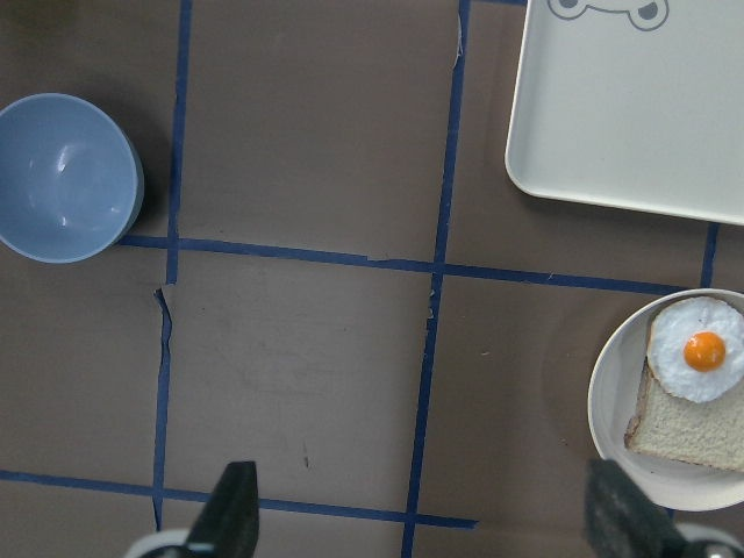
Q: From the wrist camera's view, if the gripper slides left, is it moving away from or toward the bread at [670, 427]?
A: away from
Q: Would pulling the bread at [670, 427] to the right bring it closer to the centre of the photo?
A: no
